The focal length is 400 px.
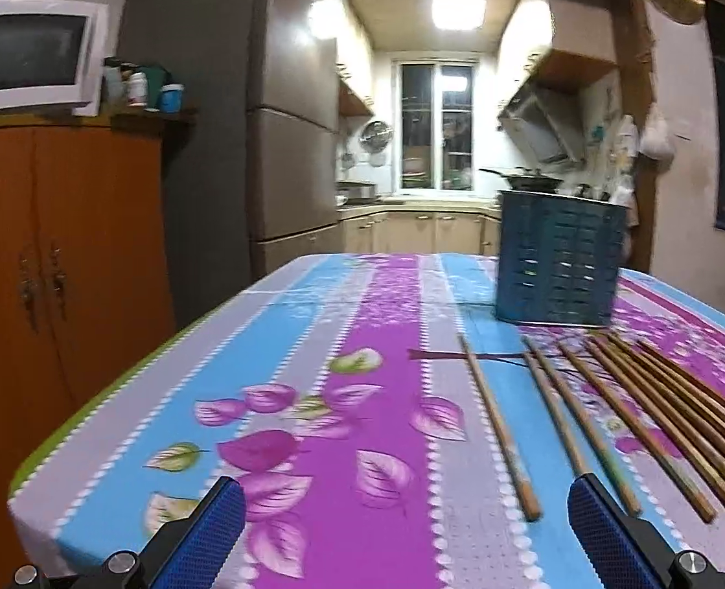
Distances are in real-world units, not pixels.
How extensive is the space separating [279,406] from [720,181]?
2.062 meters

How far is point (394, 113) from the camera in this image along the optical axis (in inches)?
139.83

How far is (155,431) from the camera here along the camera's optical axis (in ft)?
0.752

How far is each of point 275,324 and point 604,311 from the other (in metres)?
0.362

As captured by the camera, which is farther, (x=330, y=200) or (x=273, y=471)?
(x=330, y=200)

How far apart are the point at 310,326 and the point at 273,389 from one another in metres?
0.136

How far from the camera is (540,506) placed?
15.3 cm

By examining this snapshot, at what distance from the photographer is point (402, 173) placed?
3729mm

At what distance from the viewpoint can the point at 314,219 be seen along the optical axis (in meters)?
1.261

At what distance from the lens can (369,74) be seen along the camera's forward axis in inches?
123.19

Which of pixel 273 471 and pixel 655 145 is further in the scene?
pixel 655 145

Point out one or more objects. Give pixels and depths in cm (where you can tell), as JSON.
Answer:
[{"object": "orange wooden cabinet", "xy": [18, 282]}, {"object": "chopsticks", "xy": [632, 411], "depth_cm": 22.3}, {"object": "microwave", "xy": [20, 66]}, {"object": "holder", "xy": [558, 257], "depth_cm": 37.5}, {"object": "grey fridge", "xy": [230, 134], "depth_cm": 94.1}]

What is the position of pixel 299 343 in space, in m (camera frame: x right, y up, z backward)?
(-0.059, -0.044, -0.368)

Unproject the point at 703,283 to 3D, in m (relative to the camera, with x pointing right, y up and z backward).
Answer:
(1.545, 0.129, -1.347)

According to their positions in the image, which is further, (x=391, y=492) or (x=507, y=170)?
(x=507, y=170)

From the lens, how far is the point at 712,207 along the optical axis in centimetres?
126.5

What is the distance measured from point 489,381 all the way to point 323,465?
0.144 m

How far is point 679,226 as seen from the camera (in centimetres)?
131.7
